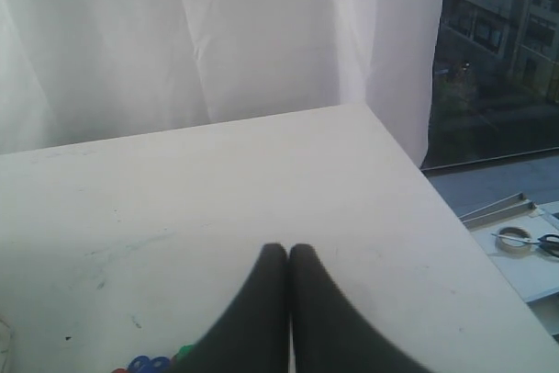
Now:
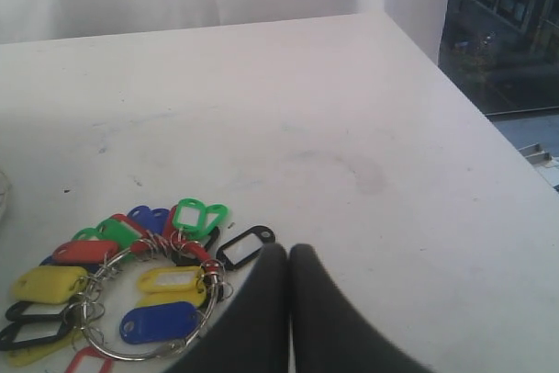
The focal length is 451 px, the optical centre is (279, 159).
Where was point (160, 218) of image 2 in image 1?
[160, 368]
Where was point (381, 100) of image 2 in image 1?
[367, 211]
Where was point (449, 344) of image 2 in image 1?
out of view
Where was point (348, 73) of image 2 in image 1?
[334, 178]
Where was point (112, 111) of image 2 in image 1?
[108, 235]
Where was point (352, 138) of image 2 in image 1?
[342, 259]
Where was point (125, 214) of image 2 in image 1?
[126, 368]
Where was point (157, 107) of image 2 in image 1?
[152, 228]
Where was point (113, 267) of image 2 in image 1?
out of view
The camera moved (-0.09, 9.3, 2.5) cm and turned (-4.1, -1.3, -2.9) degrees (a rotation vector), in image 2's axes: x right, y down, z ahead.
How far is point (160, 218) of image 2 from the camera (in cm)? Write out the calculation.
Same point in image 1: (160, 368)
Lens distortion: small
With the camera's turn undone = (160, 368) rotated by (4.1, 1.3, 2.9) degrees = (165, 323)
Disparity in y = 323 - 218 = 105 px
Pixels from centre = 323 - 159 = 164 px
Depth = (focal length * move down - pixels from centre * move ahead) / disparity = (451 * 9.3 - 164 * 2.5) / 105 = (4194.3 - 410) / 105 = 3784.3 / 105 = 36.0 cm
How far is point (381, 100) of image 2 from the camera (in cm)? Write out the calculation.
Same point in image 1: (367, 211)
Lens distortion: small
With the camera's turn undone = (367, 211) rotated by (4.1, 1.3, 2.9) degrees = (375, 183)
Disparity in y = 183 - 100 = 83 px
Pixels from centre = 183 - 159 = 24 px
Depth = (focal length * move down - pixels from centre * move ahead) / disparity = (451 * 9.3 - 24 * 2.5) / 83 = (4194.3 - 60) / 83 = 4134.3 / 83 = 49.8 cm
